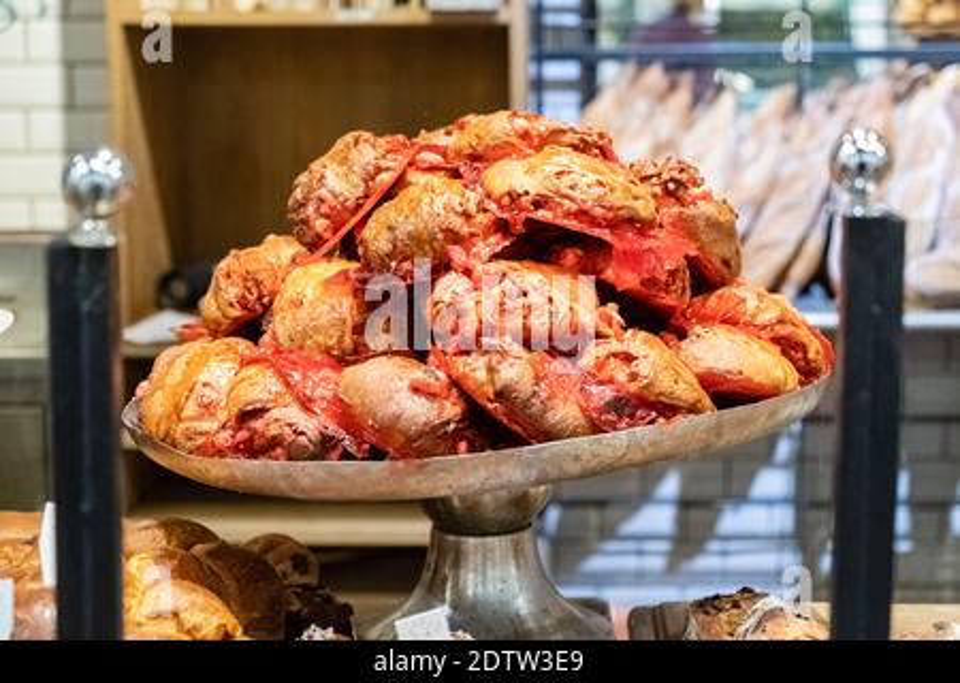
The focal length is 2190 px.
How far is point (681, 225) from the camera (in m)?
1.629
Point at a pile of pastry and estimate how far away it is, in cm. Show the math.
Pixel: (476, 304)
Opposite edges: (156, 361), (777, 297)
Size in the image = √((777 - 156)² + (361 - 297)²) = 624 px
Real size ≈ 43.4 cm
Distance = focal length × real size / size in the image = 2190 × 43.4 / 624 = 152.3 cm
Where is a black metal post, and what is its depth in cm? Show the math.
Pixel: (86, 400)
Opposite edges: (86, 639), (90, 152)
Size in the image = √((90 - 86)² + (639 - 152)²) = 487 px
Real size ≈ 26.4 cm
Distance = focal length × real size / size in the image = 2190 × 26.4 / 487 = 118.7 cm
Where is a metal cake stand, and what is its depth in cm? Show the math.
Pixel: (487, 509)
Opposite edges: (161, 464), (813, 406)
Size in the image = √((813 - 161)² + (464 - 406)²) = 655 px
Real size ≈ 45.2 cm
Distance = focal length × real size / size in the image = 2190 × 45.2 / 655 = 151.1 cm
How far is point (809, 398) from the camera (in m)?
1.568
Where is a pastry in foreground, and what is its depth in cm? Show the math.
Pixel: (636, 383)
Opposite edges: (581, 368), (709, 398)
Size in the image = √((709 - 581)² + (398 - 368)²) = 131 px
Real size ≈ 8.8 cm
Distance = focal length × real size / size in the image = 2190 × 8.8 / 131 = 147.1 cm
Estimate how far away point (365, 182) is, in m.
1.637
